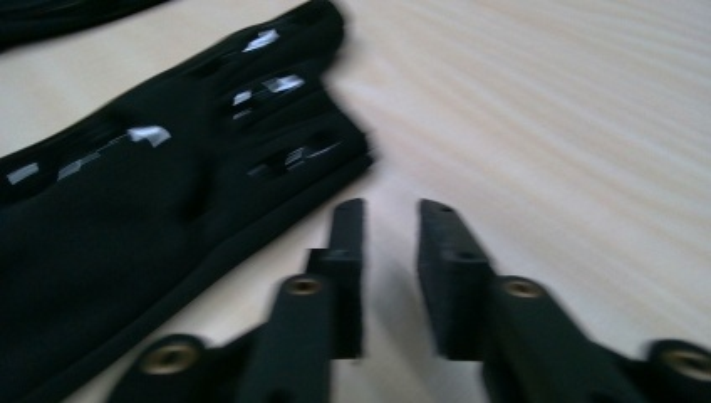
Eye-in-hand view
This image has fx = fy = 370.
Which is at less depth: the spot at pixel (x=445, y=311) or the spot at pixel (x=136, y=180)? the spot at pixel (x=445, y=311)
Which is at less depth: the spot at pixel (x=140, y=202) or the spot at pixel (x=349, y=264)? the spot at pixel (x=349, y=264)
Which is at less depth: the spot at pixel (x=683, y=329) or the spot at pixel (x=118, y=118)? the spot at pixel (x=683, y=329)
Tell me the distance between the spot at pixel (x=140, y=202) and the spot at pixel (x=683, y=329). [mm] 180 millimetres
